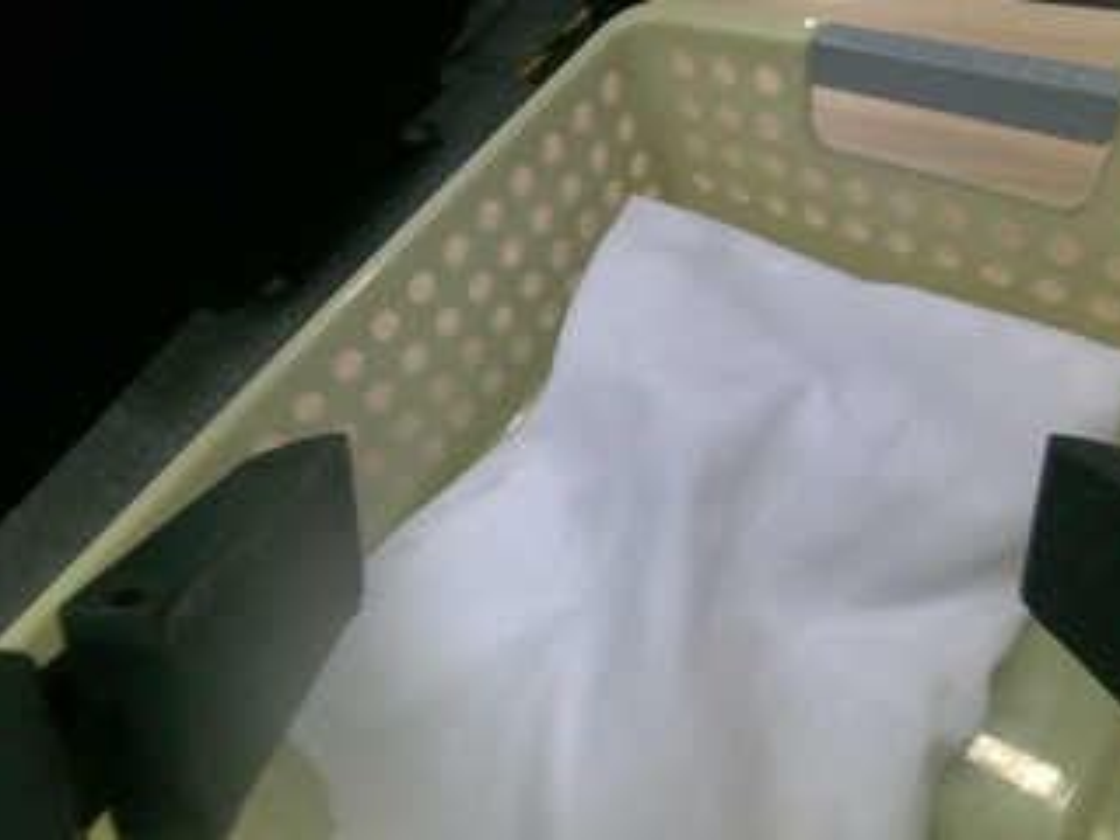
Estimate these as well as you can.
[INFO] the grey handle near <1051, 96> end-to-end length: 77 mm
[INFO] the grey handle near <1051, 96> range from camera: 176 mm
